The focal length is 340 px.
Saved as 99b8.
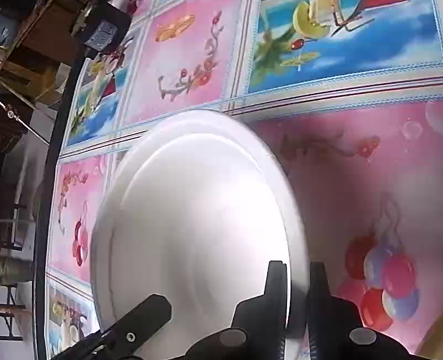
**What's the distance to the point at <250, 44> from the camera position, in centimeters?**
The point at <250, 44> sits about 22.6 cm away.

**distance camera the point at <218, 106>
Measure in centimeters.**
Maybe 23.0 cm.

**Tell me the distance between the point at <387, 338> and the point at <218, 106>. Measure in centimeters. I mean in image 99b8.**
The distance is about 18.7 cm.

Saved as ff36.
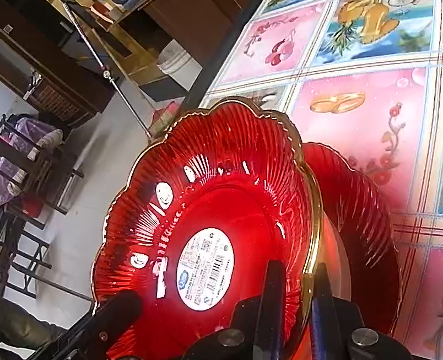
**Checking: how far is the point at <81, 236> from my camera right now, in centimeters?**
Roughly 236.7 cm.

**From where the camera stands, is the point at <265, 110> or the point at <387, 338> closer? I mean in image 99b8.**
The point at <387, 338> is in front.

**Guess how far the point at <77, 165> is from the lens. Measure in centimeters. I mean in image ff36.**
That's 324.1 cm.

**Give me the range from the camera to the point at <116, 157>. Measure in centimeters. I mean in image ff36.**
About 259.0 cm.

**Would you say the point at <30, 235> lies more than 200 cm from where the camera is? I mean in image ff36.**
yep

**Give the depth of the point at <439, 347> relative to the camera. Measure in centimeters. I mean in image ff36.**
The depth is 13.4 cm.

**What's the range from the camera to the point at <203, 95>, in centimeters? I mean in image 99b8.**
Somewhere near 24.4 cm.

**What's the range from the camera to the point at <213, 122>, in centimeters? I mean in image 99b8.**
Its depth is about 14.5 cm.

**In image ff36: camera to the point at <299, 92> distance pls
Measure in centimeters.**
That's 31.3 cm.

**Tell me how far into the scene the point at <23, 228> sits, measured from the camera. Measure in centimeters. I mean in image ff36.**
The point at <23, 228> sits about 306.6 cm away.

